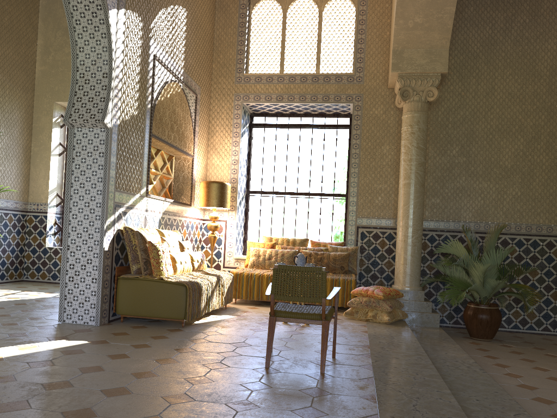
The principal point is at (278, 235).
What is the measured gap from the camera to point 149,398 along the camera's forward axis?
14.3 ft

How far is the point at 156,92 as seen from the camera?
30.4 ft

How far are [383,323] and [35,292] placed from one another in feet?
25.8

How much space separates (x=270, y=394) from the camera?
4.64 metres

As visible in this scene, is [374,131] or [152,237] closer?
[152,237]

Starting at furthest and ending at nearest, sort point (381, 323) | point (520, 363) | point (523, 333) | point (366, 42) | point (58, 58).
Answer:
point (58, 58) > point (366, 42) > point (523, 333) > point (381, 323) > point (520, 363)

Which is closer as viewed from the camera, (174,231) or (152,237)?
(152,237)

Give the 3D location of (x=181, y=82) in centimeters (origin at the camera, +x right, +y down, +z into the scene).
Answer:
(-209, -333, 1045)

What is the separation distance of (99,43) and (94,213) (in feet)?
8.69

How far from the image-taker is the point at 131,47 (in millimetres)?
8163

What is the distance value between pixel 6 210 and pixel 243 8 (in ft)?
26.4

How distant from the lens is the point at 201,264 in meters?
9.87

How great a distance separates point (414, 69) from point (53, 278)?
34.9ft

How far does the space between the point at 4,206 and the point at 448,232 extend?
11186mm

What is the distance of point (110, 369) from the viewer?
5190 mm

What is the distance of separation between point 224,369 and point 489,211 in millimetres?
8409

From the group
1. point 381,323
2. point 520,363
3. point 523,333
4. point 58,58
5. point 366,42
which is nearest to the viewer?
point 520,363

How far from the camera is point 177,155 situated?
35.9 ft

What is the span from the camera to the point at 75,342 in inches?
250

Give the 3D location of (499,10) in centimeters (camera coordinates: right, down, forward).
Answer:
(524, -534, 1142)

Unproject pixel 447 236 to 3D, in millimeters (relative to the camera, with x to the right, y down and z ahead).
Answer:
(4050, 13, 11511)

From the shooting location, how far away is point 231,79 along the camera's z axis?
490 inches

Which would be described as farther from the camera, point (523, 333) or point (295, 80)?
point (295, 80)
